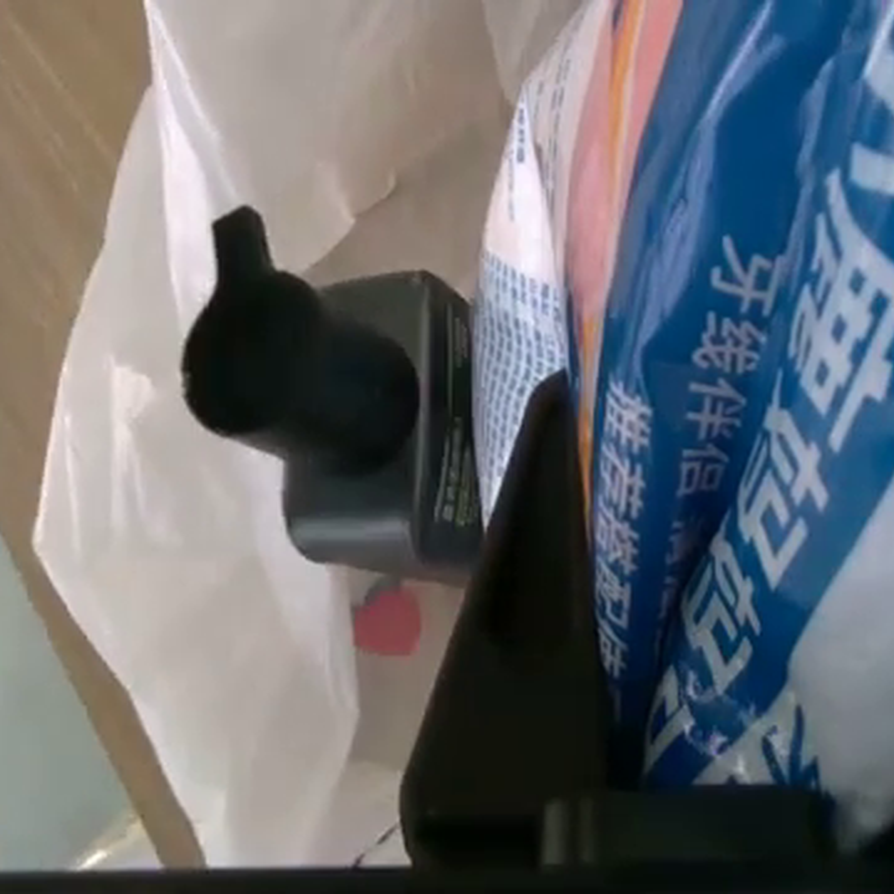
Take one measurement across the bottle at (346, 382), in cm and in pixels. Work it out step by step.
Real size ≈ 6.1 cm
Edges: (305, 554), (373, 276)
Size in the image = √((373 − 305)² + (554 − 276)²) = 286 px
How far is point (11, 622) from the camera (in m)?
1.210
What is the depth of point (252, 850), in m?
0.191
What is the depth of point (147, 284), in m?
0.200
